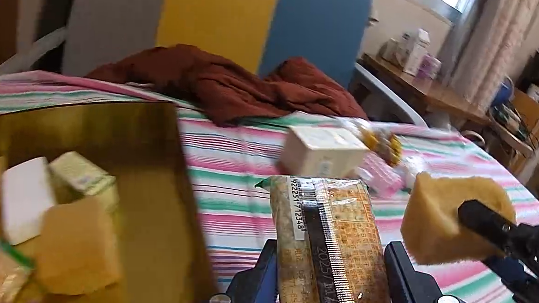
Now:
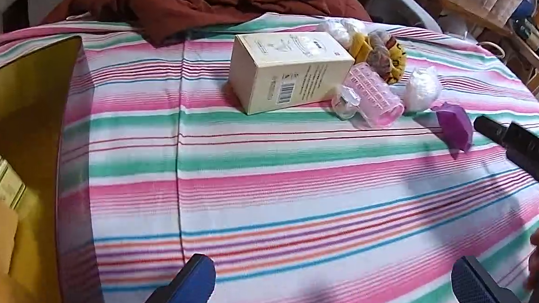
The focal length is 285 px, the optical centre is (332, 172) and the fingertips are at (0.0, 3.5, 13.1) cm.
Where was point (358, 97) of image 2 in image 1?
[371, 175]
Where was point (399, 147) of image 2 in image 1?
[401, 210]
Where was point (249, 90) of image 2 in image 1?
[299, 166]
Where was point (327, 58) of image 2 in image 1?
[350, 147]
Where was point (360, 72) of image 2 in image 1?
[371, 158]
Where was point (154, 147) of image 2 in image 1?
[233, 195]
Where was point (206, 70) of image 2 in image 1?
[261, 150]
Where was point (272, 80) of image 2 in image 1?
[316, 160]
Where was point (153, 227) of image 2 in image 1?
[241, 243]
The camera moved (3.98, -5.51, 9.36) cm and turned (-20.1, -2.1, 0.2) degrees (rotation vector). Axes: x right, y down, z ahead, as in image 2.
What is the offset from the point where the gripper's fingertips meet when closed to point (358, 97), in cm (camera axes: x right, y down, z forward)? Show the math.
In image 1: (371, 175)
Lens distortion: small
Corrected for the turn = (371, 175) rotated by (20.1, 2.1, -0.2) degrees = (384, 71)
Shift in x = 384 - 358 = 26 px
Pixels from centre = 384 - 332 = 52 px
Depth = (focal length × move right - pixels from centre × move ahead) / shift = (285 × 3.98 - 52 × 9.36) / 26 = (1134.3 - 486.72) / 26 = 647.58 / 26 = 24.9 cm
Right of the camera ≈ 2.4 cm
Down from the camera ≈ -6.8 cm
From the fingertips = (right, down, depth) - fingertips = (2.4, -6.8, 24.9) - (0.0, 3.5, 13.1) = (2.4, -10.3, 11.8) cm
Would closing now pinch that exact spot? no
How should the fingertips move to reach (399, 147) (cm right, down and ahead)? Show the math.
In image 1: (401, 210)
Lens distortion: too large to triangulate
Depth by eye ≈ 27.1 cm
Right of the camera ≈ 6.5 cm
Down from the camera ≈ -2.5 cm
From the fingertips = (right, down, depth) - fingertips = (6.5, -2.5, 27.1) - (0.0, 3.5, 13.1) = (6.5, -6.0, 14.0) cm
Would closing now pinch that exact spot? no
